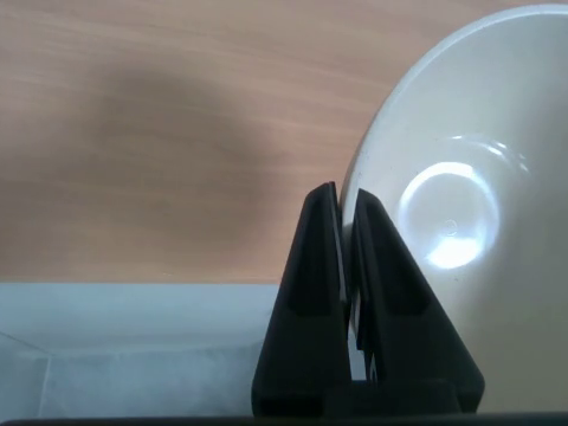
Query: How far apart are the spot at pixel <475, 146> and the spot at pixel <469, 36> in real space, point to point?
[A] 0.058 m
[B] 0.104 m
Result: [A]
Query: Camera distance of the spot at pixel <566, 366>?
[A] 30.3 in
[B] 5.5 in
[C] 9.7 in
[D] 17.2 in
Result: [B]
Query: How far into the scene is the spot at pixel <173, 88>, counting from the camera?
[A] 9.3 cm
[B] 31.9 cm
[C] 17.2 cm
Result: [B]
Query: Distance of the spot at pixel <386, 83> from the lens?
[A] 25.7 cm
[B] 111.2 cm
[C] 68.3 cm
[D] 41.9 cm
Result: [D]
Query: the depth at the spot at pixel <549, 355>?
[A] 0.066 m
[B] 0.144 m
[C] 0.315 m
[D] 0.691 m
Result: [B]
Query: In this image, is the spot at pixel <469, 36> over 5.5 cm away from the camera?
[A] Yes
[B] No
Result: [A]
